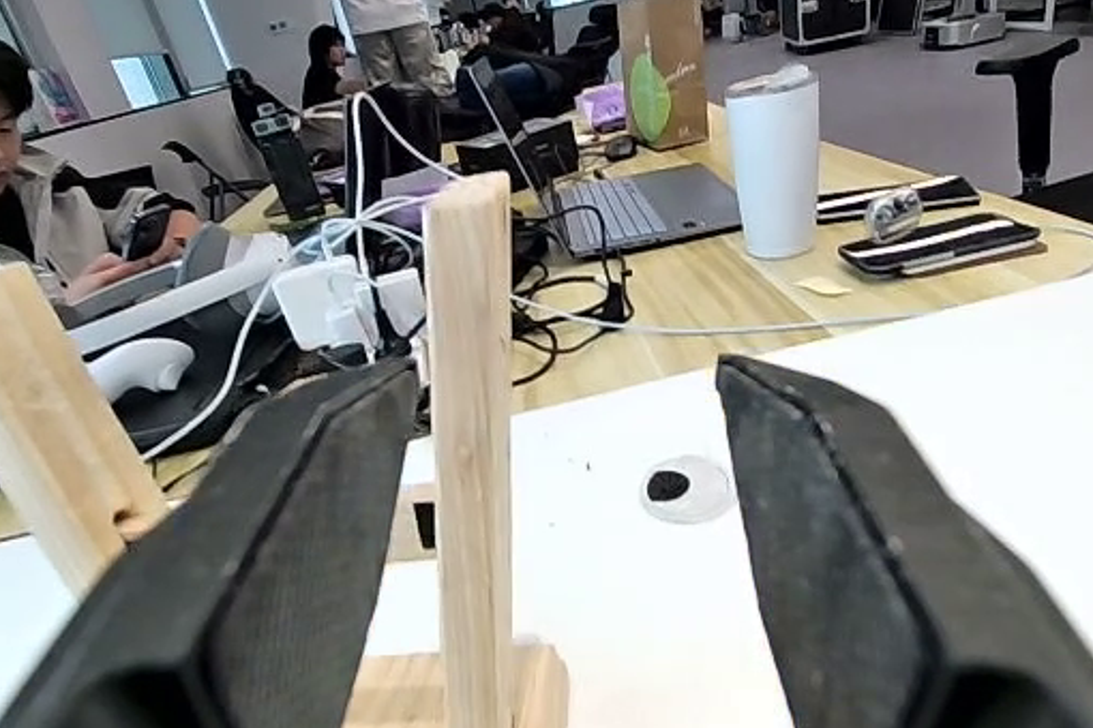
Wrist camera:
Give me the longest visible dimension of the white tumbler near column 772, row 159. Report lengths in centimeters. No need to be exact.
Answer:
18 centimeters
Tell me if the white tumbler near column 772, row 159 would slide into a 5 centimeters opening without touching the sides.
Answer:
no
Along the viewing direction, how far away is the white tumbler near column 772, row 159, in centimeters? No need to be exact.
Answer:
62 centimeters
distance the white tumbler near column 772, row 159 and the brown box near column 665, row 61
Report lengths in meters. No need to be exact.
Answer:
0.67 meters
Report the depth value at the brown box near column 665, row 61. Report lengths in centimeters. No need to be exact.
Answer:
120 centimeters
